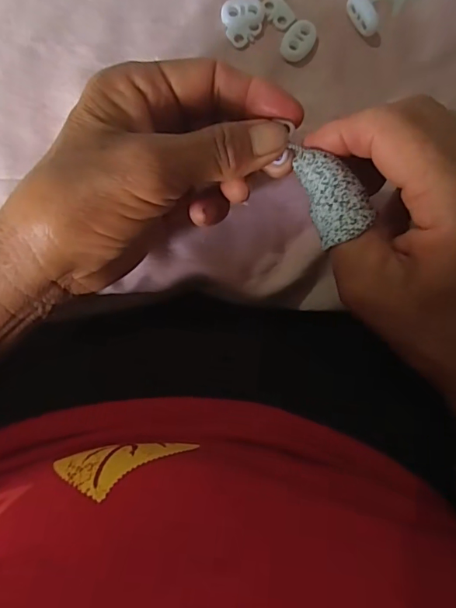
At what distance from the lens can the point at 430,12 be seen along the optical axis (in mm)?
251

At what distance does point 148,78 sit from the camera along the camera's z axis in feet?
0.616

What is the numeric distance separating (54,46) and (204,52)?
0.077 metres

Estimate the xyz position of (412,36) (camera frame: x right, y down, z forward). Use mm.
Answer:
(101, -146, 250)

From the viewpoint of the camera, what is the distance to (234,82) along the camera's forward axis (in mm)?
196

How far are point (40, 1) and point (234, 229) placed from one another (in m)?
0.153

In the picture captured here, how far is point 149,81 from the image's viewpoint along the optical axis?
0.616 feet

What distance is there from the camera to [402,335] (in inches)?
7.39

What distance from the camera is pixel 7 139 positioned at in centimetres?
23.8

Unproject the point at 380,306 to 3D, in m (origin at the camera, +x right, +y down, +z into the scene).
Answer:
(0.061, 0.001, 0.187)

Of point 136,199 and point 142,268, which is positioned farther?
point 142,268

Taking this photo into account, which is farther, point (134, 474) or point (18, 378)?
point (18, 378)

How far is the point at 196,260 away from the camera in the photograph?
24.3cm

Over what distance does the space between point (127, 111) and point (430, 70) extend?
0.564ft

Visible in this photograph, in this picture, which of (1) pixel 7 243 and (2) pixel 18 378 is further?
(2) pixel 18 378

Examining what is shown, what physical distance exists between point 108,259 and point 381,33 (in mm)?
193

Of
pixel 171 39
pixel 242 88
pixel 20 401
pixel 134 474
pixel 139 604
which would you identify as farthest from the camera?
pixel 20 401

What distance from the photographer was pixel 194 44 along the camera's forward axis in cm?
24.2

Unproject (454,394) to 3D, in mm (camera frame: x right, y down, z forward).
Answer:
(95, 38, 199)

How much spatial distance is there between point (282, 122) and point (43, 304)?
0.128 m

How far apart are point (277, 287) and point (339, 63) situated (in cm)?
12.6

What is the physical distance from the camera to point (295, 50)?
0.243m

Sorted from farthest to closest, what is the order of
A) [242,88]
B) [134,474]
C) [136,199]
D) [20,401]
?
[20,401] > [242,88] > [136,199] > [134,474]
